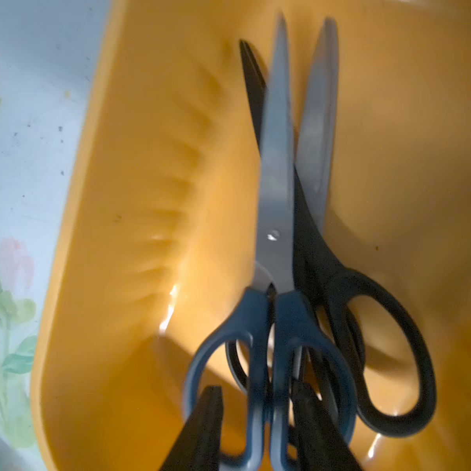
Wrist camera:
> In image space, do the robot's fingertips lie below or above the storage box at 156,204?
below
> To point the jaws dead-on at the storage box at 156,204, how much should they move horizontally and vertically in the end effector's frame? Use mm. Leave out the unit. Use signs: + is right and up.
[-45, 48]
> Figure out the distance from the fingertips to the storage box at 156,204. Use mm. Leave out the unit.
86
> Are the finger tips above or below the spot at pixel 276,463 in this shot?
above
